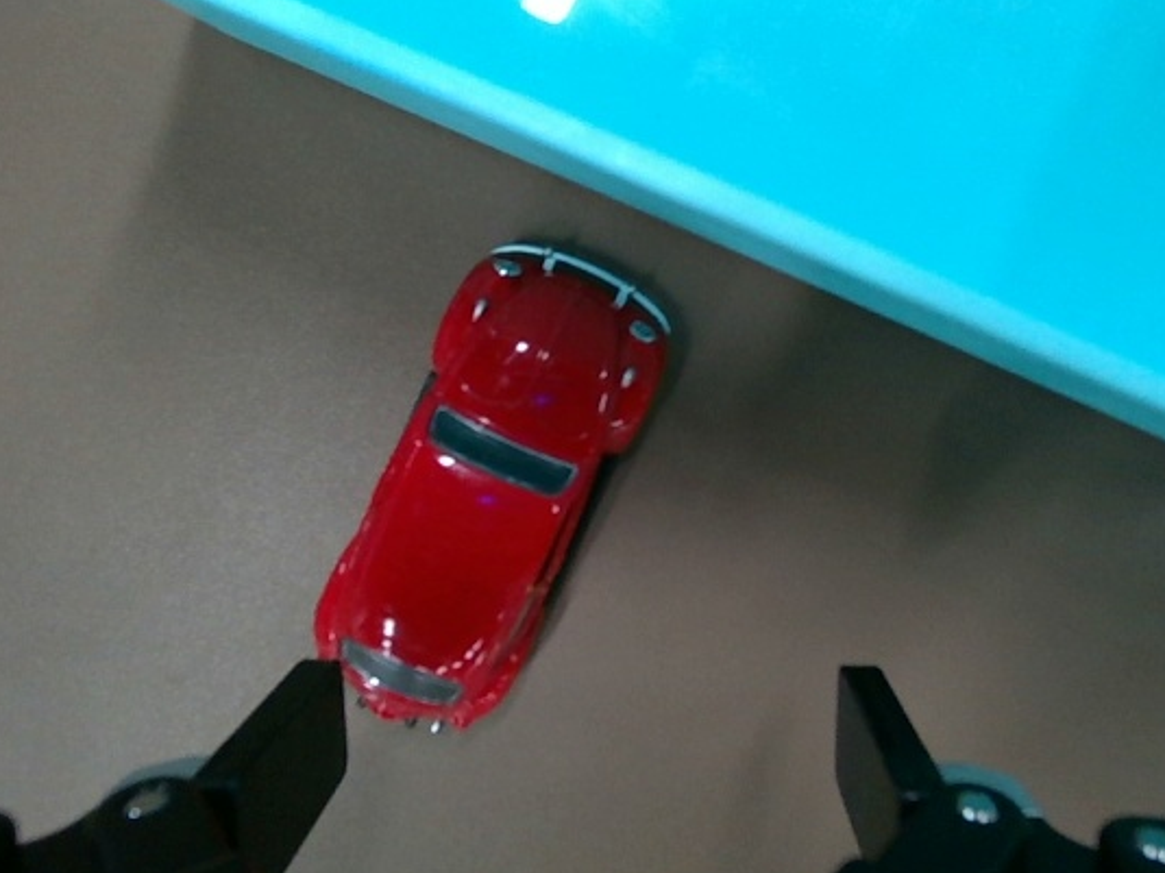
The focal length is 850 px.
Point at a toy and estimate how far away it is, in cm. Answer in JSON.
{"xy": [549, 351], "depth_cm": 17.2}
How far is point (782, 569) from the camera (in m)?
0.204
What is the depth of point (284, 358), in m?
0.192
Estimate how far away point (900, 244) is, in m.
0.197
